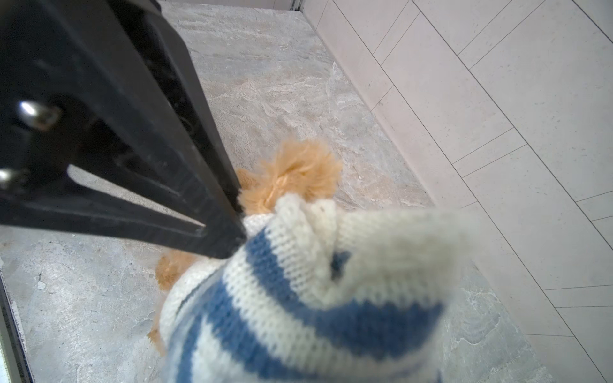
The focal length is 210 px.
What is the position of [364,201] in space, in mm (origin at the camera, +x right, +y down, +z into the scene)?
(147, -9, 460)

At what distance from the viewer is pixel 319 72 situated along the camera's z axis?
57.4 cm

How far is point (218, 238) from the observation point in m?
0.080

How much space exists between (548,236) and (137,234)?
658 millimetres

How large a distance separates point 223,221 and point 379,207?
17.57 inches

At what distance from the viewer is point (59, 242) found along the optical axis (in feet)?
0.840

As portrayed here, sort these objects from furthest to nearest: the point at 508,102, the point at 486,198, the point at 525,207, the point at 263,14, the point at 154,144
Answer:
the point at 263,14
the point at 486,198
the point at 525,207
the point at 508,102
the point at 154,144

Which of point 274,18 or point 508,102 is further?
point 274,18

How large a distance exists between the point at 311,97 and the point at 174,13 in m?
0.331

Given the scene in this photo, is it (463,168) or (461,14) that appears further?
(463,168)

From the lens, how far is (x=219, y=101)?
41.6cm

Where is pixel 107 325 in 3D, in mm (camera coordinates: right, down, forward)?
(-214, 126, 245)

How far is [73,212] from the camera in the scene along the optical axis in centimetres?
6.5

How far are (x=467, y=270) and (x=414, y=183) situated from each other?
22.3 centimetres

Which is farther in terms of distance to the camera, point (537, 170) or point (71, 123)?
point (537, 170)

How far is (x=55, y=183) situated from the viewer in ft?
0.222

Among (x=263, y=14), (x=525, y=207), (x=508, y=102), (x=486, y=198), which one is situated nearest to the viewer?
(x=508, y=102)

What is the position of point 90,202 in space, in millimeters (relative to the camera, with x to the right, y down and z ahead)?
(-66, -2, 70)

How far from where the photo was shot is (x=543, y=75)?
1.202 feet

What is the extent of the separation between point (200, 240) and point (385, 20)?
0.663 metres

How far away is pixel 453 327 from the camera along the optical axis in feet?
1.401

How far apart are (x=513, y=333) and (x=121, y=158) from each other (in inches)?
29.34

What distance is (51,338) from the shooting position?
0.226 meters
